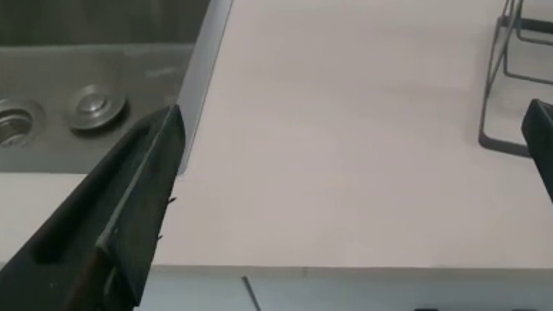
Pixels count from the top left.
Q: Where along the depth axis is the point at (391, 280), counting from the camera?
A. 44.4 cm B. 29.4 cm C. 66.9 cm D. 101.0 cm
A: B
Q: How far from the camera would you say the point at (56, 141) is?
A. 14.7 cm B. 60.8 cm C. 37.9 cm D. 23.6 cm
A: B
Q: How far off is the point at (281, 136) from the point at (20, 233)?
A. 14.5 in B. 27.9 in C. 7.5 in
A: C
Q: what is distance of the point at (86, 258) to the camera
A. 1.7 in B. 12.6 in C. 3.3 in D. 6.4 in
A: C
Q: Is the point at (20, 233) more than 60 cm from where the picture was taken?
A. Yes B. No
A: B
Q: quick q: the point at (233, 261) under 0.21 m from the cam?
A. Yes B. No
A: B
